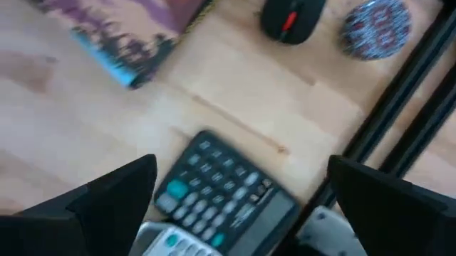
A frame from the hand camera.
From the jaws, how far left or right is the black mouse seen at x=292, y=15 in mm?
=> Roughly 57 mm right for the black mouse seen at x=292, y=15.
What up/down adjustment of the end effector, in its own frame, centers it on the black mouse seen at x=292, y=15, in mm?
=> In the tool frame, the vertical correction needed to align with the black mouse seen at x=292, y=15 is 81 mm up.
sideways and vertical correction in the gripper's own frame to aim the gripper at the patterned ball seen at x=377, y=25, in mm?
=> Aligning the claw with the patterned ball seen at x=377, y=25 in the gripper frame takes 141 mm right and 72 mm up.
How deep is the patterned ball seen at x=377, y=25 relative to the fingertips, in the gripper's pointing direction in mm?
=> Something like 159 mm.
